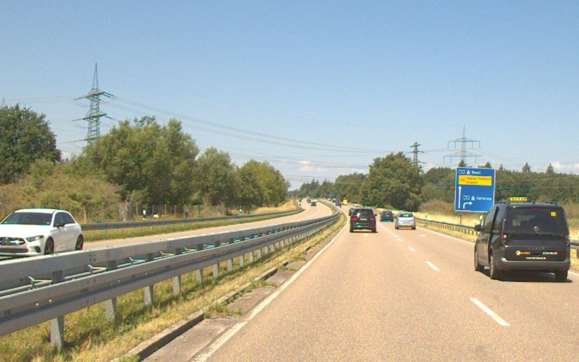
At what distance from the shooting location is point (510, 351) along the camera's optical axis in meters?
9.48

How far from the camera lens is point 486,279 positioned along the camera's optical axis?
63.9 ft

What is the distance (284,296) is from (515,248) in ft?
20.3

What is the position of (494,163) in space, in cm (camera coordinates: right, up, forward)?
(1722, 142, 7313)

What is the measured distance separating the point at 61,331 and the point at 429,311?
587 cm

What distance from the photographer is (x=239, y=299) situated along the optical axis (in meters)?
15.1

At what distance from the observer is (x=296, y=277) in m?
20.0

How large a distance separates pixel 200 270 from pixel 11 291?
8.59m

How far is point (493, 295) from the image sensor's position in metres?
15.8

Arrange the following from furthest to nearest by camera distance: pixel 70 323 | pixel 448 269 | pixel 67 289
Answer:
pixel 448 269 → pixel 70 323 → pixel 67 289

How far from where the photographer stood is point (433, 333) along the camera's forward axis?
10.9 metres

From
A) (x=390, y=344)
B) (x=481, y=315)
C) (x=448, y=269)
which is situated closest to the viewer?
(x=390, y=344)

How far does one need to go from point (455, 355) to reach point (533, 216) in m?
10.5

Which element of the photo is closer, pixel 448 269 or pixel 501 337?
pixel 501 337

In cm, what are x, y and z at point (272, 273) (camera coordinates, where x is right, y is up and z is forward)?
(-40, -207, 2080)

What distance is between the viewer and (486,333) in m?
10.9

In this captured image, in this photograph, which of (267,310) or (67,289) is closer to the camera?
(67,289)

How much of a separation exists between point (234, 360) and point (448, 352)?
2306 millimetres

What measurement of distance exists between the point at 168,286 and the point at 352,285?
12.4ft

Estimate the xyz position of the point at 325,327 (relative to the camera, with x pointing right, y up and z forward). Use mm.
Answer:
(471, -1801, 11426)

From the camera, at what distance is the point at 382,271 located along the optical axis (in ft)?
71.1

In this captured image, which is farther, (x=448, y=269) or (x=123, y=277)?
(x=448, y=269)

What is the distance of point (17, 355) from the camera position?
27.6 feet
